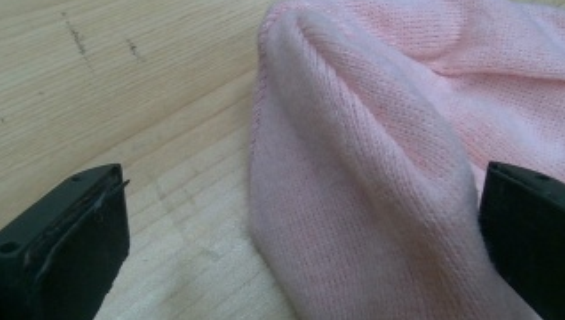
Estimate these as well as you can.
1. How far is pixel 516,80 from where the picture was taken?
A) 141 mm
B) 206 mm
A
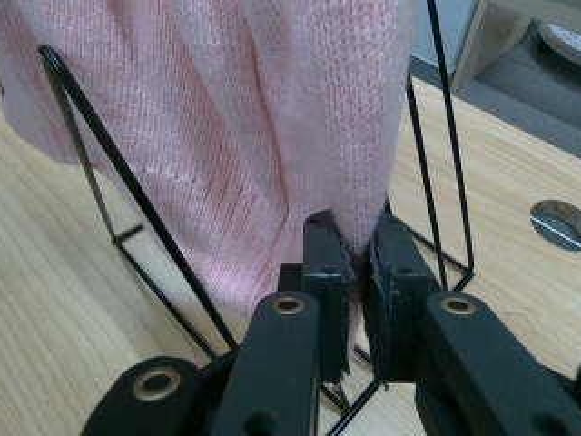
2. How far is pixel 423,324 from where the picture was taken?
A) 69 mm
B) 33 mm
A
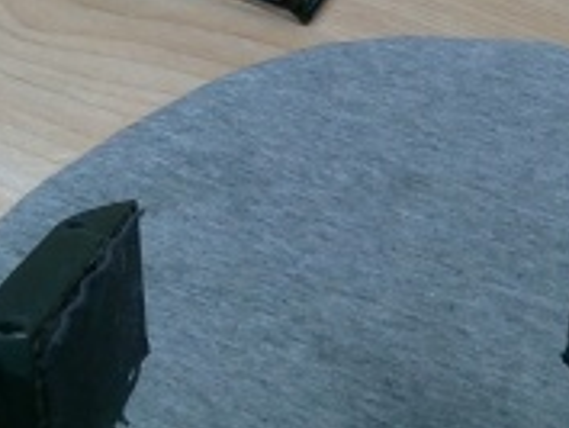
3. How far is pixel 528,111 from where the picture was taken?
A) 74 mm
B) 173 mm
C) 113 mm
B
